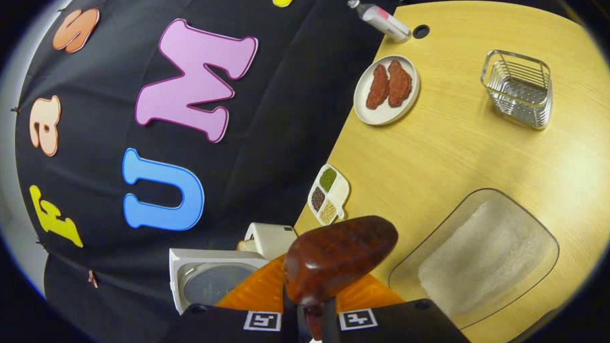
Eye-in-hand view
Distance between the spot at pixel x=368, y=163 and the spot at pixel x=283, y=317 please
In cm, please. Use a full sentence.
The real-world distance between the spot at pixel x=368, y=163 and the spot at pixel x=283, y=317 is approximately 48.9 cm.
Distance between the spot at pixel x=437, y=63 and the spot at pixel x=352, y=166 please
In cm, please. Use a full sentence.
The real-world distance between the spot at pixel x=437, y=63 and the spot at pixel x=352, y=166 is approximately 36.8 cm.
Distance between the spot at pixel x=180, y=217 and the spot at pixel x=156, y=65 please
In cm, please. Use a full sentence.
The real-world distance between the spot at pixel x=180, y=217 and the spot at pixel x=156, y=65 is approximately 58.5 cm.
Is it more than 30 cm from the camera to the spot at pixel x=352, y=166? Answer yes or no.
Yes
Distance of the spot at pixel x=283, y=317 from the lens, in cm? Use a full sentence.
From the viewpoint of this photo, the spot at pixel x=283, y=317 is 7.0 cm away.
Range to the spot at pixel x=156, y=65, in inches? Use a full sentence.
From the lens, the spot at pixel x=156, y=65 is about 17.7 in away.
